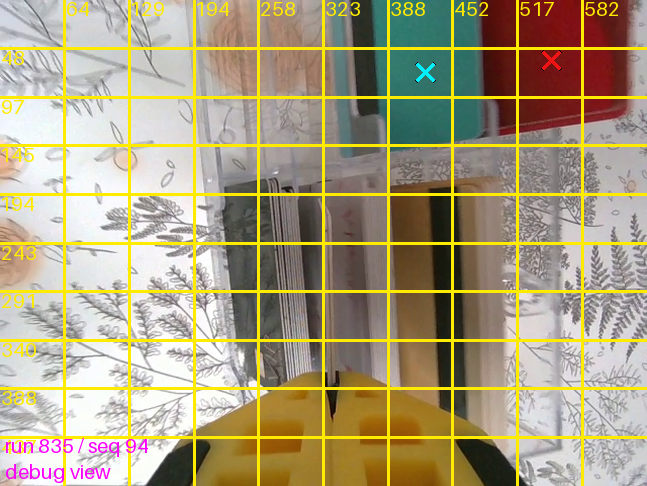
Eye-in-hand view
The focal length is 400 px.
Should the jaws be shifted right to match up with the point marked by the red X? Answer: yes
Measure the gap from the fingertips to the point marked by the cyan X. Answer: From the end effector fingertips to the point marked by the cyan X it is 0.098 m.
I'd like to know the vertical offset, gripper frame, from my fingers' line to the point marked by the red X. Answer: In the wrist camera image, the vertical offset of the point marked by the red X from the gripper's pointing line is 0.071 m up.
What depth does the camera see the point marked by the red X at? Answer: The point marked by the red X is at a depth of 0.108 m.
